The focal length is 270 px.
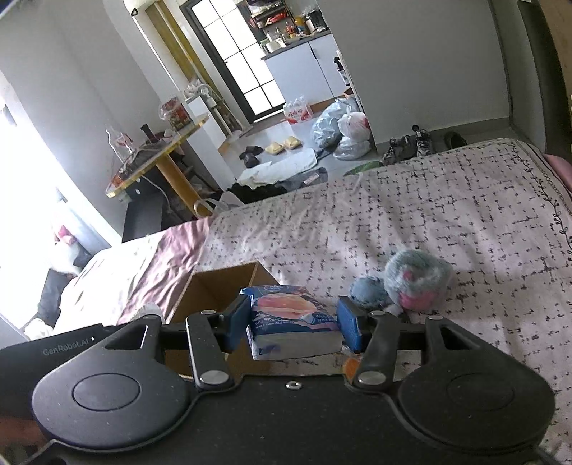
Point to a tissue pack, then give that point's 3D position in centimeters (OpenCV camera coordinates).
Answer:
[292,322], at (0.3, 4.1, 11.8)

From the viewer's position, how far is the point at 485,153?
434 mm

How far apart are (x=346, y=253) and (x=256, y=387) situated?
41.7 centimetres

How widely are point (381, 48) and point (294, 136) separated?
1.266 m

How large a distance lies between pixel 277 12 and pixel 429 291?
9.777 ft

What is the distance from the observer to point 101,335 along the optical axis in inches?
4.82

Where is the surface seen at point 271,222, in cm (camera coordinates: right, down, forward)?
(-3.4, -2.4, 63.0)

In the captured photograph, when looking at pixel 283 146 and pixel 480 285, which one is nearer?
pixel 480 285

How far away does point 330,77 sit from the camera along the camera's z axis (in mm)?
2205

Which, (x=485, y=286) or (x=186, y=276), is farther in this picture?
(x=186, y=276)

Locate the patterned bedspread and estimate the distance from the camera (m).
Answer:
(412, 215), 0.445 m

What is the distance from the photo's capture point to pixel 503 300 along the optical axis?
0.256 metres

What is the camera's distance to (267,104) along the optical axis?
3.013 m

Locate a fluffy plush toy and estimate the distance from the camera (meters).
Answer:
[412, 279], 0.290 meters

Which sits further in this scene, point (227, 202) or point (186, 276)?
point (227, 202)

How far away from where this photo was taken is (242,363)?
294mm

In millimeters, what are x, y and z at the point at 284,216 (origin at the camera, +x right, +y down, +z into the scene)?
(-5, -38, 623)

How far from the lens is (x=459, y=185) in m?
0.419

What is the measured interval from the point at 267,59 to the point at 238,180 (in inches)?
50.66

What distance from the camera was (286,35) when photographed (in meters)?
2.205
